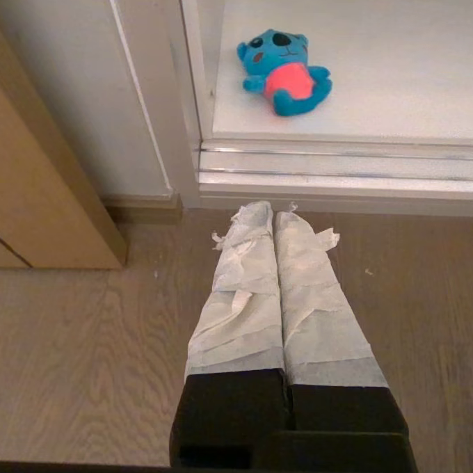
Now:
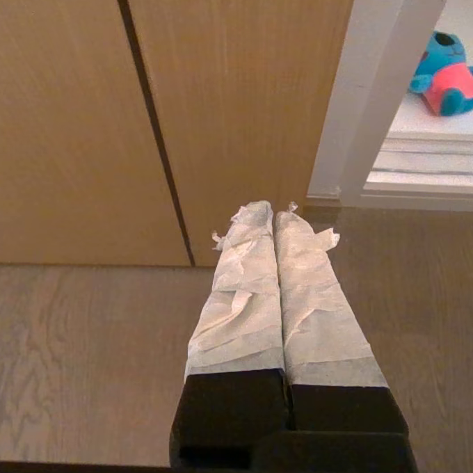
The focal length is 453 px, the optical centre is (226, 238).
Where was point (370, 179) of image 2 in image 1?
[204, 180]
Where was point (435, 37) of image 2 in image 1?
[273, 37]
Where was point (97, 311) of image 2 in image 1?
out of view
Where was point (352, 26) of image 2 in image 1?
[79, 31]
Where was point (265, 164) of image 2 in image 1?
[7, 168]
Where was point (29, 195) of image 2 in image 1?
out of view
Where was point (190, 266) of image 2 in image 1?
[28, 268]
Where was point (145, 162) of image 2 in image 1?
out of view
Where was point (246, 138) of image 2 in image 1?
out of view
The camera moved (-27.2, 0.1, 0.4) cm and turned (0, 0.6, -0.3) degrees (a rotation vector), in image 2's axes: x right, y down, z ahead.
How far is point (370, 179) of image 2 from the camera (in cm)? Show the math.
Same point in image 1: (204, 180)
Lens distortion: small
Without the rotation = (204, 180) rotated by (0, -0.6, 0.3) degrees = (200, 180)
Shift in x = 200 - 370 = -170 px
Pixels from centre = 200 - 226 = -26 px
Depth = (focal length * move right - pixels from centre * move ahead) / shift = (453 * (-27.2) - (-26) * 0.4) / (-170) = (-12321.6 - (-10.4)) / (-170) = -12311.2 / (-170) = 72.4 cm
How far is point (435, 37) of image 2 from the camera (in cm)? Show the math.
Same point in image 1: (273, 37)
Lens distortion: small
Without the rotation = (273, 37) rotated by (0, -0.6, 0.3) degrees = (269, 37)
Shift in x = 269 - 435 = -166 px
Pixels from centre = 269 - 226 = 43 px
Depth = (focal length * move right - pixels from centre * move ahead) / shift = (453 * (-27.2) - 43 * 0.4) / (-166) = (-12321.6 - 17.2) / (-166) = -12338.8 / (-166) = 74.3 cm
